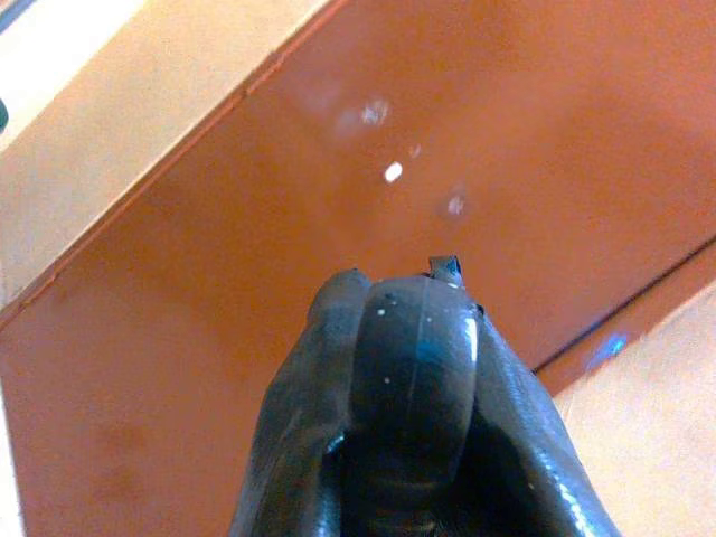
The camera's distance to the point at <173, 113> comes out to 99 cm.
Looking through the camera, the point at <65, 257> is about 103 cm away.
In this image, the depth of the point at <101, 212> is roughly 101 cm.
